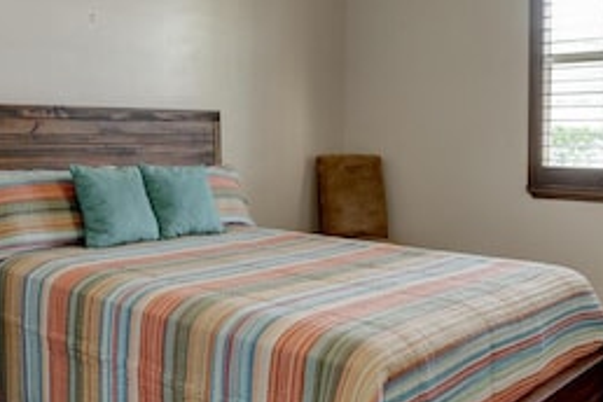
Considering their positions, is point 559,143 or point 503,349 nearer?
point 503,349

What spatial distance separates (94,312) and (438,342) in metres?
1.07

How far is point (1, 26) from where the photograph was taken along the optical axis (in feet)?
9.88

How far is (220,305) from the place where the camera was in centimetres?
204

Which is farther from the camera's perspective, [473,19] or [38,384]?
[473,19]

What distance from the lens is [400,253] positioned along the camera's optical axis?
2.97 meters

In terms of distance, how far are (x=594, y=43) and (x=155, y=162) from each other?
2.48m

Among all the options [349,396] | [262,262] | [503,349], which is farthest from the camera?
[262,262]

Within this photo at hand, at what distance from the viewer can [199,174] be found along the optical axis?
3438mm

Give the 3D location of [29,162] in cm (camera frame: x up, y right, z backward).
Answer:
(18, -124, -310)

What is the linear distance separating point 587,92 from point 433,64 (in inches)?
36.7

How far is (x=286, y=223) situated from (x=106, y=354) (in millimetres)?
2545

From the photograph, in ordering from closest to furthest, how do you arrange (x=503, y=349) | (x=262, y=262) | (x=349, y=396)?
1. (x=349, y=396)
2. (x=503, y=349)
3. (x=262, y=262)

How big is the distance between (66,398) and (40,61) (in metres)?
1.60

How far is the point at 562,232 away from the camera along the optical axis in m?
4.21

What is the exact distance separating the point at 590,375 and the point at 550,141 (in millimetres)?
1860

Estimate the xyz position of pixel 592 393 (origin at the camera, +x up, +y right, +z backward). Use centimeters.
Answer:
(-66, 100, -271)

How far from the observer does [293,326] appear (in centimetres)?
188

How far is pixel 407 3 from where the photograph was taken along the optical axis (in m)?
4.65

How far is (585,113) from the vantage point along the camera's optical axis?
4076 millimetres

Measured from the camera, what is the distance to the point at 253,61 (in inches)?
172

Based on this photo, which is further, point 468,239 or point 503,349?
point 468,239

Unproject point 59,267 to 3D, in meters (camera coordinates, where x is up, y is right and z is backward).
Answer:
(-0.24, -0.87, -2.50)
